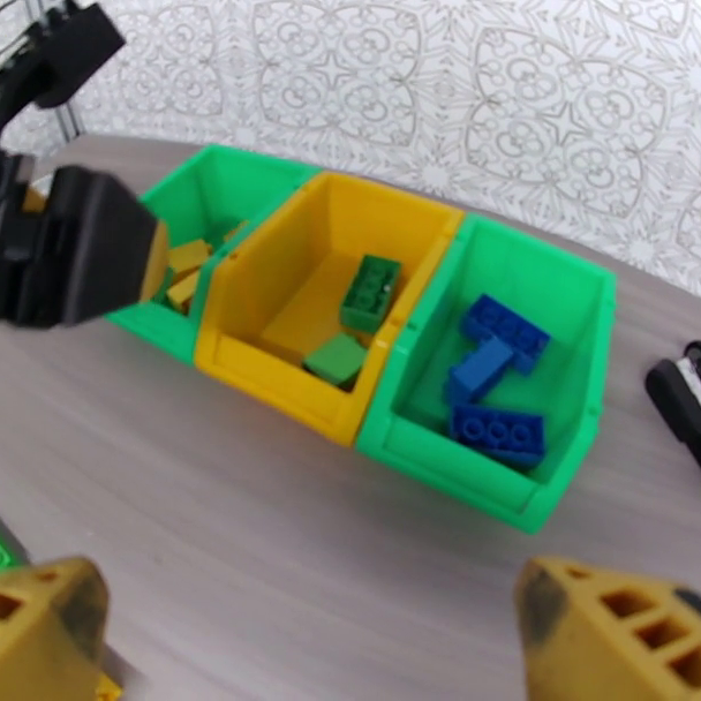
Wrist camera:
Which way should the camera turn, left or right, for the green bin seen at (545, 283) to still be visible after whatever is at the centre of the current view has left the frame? right
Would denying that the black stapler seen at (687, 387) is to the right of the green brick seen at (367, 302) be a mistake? yes
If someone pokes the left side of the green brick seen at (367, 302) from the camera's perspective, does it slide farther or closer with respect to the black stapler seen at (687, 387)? closer
